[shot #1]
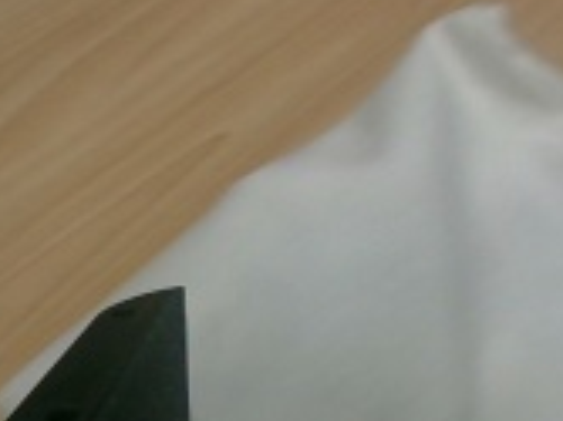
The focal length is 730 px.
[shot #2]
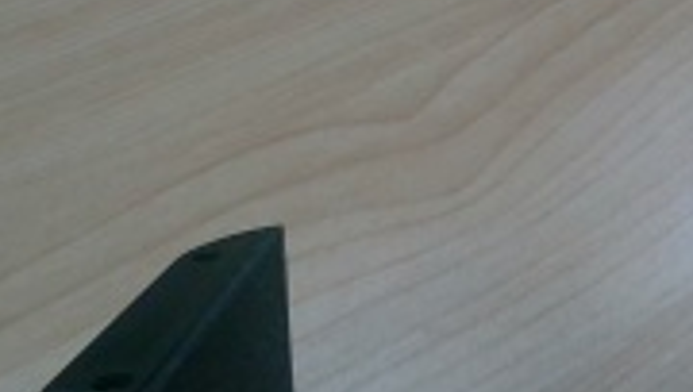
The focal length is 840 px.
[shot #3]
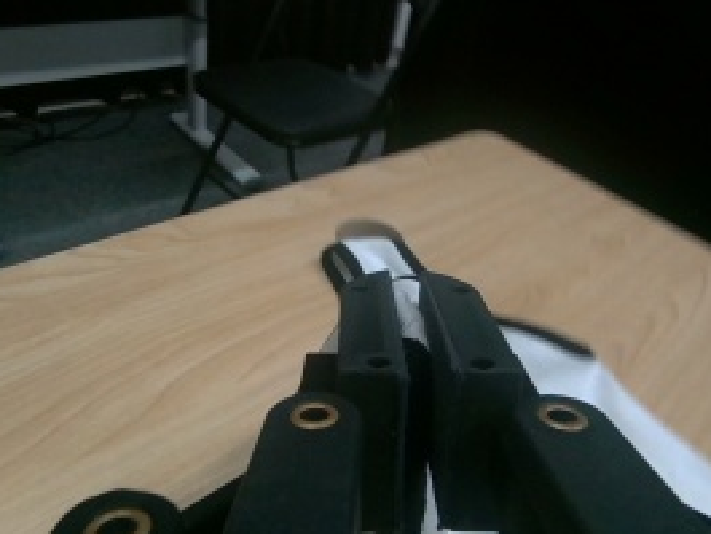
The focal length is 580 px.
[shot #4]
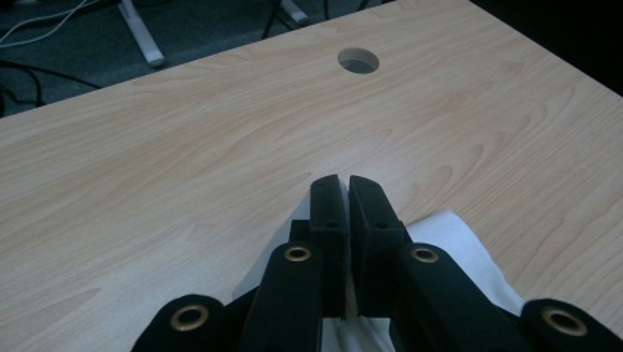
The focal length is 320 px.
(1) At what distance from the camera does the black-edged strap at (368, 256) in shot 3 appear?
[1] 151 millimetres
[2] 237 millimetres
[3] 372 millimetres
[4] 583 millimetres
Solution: 3
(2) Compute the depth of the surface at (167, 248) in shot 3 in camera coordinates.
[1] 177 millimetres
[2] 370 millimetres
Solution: 2
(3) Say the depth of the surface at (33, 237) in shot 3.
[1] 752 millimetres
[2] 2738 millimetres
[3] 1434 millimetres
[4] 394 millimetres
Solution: 3
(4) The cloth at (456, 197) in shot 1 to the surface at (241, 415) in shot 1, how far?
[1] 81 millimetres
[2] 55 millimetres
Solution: 1
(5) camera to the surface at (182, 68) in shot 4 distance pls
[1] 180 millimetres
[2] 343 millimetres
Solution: 2
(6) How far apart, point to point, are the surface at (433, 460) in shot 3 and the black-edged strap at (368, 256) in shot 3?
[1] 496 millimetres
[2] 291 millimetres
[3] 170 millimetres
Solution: 2
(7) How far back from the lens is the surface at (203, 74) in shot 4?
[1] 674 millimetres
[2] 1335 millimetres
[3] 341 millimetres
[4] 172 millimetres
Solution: 3
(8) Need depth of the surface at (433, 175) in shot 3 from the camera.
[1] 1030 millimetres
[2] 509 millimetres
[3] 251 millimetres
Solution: 2
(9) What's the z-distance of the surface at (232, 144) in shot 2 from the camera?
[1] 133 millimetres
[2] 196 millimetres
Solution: 2
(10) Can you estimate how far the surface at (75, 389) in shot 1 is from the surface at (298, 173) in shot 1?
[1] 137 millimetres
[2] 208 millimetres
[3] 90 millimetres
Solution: 1
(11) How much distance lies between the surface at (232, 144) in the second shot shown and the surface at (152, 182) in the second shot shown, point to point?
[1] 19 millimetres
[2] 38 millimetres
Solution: 1
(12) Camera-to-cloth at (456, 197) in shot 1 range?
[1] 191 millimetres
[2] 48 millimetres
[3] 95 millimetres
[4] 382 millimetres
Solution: 1
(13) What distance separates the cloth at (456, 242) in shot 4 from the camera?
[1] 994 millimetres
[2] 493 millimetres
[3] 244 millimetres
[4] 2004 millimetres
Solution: 3
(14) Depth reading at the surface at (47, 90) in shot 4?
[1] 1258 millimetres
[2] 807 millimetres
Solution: 1
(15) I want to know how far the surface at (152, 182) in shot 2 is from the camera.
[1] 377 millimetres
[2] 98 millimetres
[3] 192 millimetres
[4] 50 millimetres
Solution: 3
